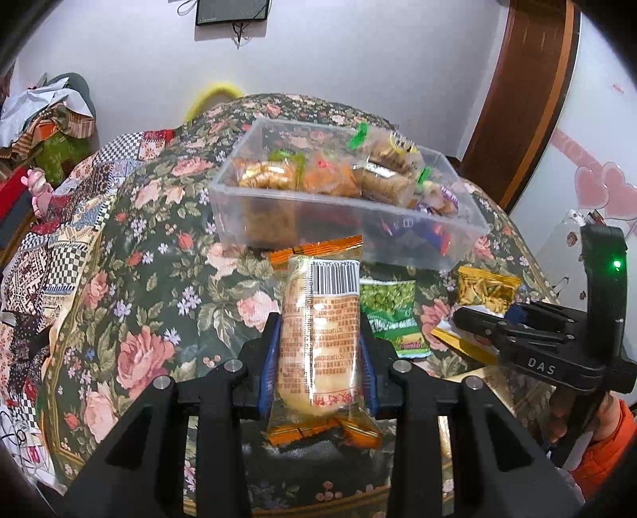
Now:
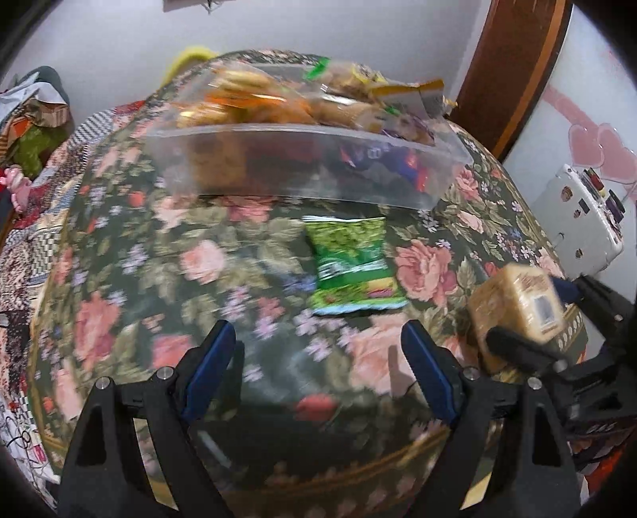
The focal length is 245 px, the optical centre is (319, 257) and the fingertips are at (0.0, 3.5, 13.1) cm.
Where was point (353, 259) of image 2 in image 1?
[390, 317]
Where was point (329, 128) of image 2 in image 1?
[376, 204]
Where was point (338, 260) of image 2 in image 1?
[378, 318]
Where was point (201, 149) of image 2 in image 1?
[260, 210]
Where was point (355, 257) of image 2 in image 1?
[392, 316]
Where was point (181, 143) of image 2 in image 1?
[242, 201]
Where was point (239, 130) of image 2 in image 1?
[299, 199]
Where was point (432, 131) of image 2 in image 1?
[456, 199]
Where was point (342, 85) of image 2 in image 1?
[380, 154]
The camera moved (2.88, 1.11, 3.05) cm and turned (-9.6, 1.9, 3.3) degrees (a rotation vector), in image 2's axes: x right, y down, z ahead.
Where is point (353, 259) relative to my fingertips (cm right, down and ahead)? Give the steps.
Match in image 1: (390, 317)
Lens distortion: too large to triangulate
Depth by eye ≈ 15.5 cm
Right of the camera = (x − centre x) × depth / focal length = (353 − 319) × 15.5 / 245 = 2.2 cm
Down from the camera = (y − centre y) × depth / focal length = (259 − 257) × 15.5 / 245 = 0.1 cm
From the fingertips = (right, down, depth) − fingertips = (2.2, 0.1, 15.5) − (0.0, 3.5, 13.1) = (2.2, -3.4, 2.4) cm
Would the fingertips close on that exact spot? no
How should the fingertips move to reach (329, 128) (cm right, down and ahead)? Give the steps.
Match in image 1: (376, 204)
Lens distortion: large, but it mostly cancels out here
With the camera's turn undone = (376, 204) rotated by (9.6, -1.9, -3.3) degrees = (366, 156)
Disparity in x = 366 − 329 = 37 px
Pixels from centre = 366 − 319 = 47 px
Depth = (focal length × move right − pixels from centre × move ahead) / disparity = (245 × 2.88 − 47 × 3.05) / 37 = (705.6 − 143.35) / 37 = 562.25 / 37 = 15.2 cm
Right of the camera ≈ 0.7 cm
Down from the camera ≈ -8.8 cm
From the fingertips = (right, down, depth) − fingertips = (0.7, -8.8, 15.2) − (0.0, 3.5, 13.1) = (0.7, -12.3, 2.1) cm
Would the fingertips close on that exact spot? no
